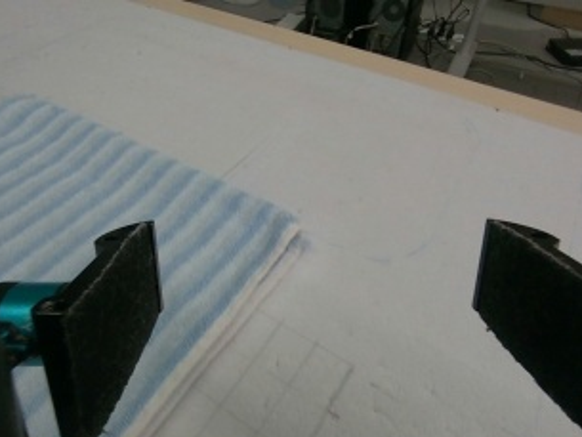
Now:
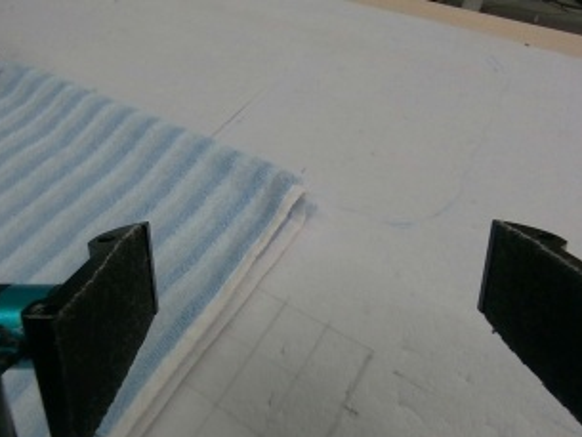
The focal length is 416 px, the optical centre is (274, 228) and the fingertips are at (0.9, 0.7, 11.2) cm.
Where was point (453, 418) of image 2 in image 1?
[418, 424]
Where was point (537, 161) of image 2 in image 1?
[500, 210]
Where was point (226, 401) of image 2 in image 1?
[228, 403]
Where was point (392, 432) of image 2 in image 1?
[367, 433]
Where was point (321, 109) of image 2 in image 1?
[317, 159]
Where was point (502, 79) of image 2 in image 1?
[474, 138]
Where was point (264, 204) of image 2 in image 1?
[266, 238]
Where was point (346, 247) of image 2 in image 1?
[334, 277]
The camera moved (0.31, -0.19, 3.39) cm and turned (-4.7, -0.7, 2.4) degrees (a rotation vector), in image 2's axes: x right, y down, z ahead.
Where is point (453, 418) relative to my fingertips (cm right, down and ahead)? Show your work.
Match in image 1: (418, 424)
Lens distortion: small
Corrected for the turn = (418, 424) rotated by (4.7, 0.7, -2.4) degrees = (426, 378)
Shift in y = 378 - 418 = -40 px
Pixels from centre = 378 - 228 = 150 px
Depth = (focal length * move down - pixels from centre * move ahead) / shift = (416 * (-0.19) - 150 * 3.39) / (-40) = (-79.04 - 508.5) / (-40) = -587.54 / (-40) = 14.7 cm
Right of the camera = (x - centre x) * depth / focal length = (453 - 274) * 14.7 / 416 = 6.3 cm
Down from the camera = (y - centre y) * depth / focal length = (418 - 228) * 14.7 / 416 = 6.7 cm
From the fingertips = (right, down, depth) - fingertips = (6.3, 6.7, 14.7) - (0.9, 0.7, 11.2) = (5.4, 6.0, 3.5) cm
If I closed now, would that point be between the fingertips? no
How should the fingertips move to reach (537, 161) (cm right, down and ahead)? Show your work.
Match in image 1: (500, 210)
Lens distortion: small
Corrected for the turn = (500, 210) rotated by (4.7, 0.7, -2.4) degrees = (507, 166)
Shift in x = 507 - 537 = -30 px
Pixels from centre = 507 - 274 = 233 px
Depth = (focal length * move right - pixels from centre * move ahead) / shift = (416 * 0.31 - 233 * 3.39) / (-30) = (128.96 - 789.87) / (-30) = -660.91 / (-30) = 22.0 cm
Right of the camera = (x - centre x) * depth / focal length = (537 - 274) * 22.0 / 416 = 13.9 cm
Down from the camera = (y - centre y) * depth / focal length = (161 - 228) * 22.0 / 416 = -3.5 cm
From the fingertips = (right, down, depth) - fingertips = (13.9, -3.5, 22.0) - (0.9, 0.7, 11.2) = (13.0, -4.2, 10.8) cm
If I closed now, would that point be between the fingertips? no
